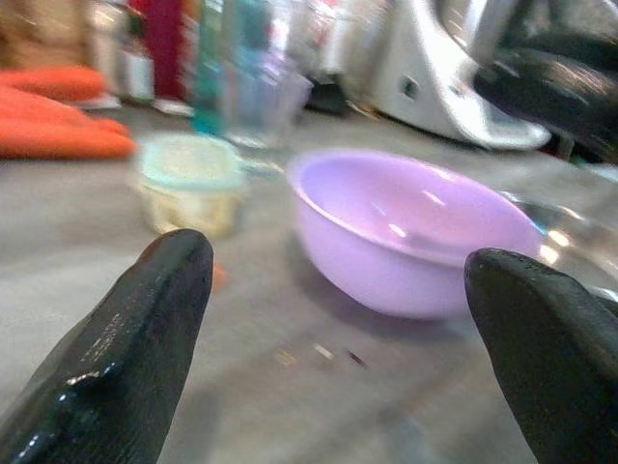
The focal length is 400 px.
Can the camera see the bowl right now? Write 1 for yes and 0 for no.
1
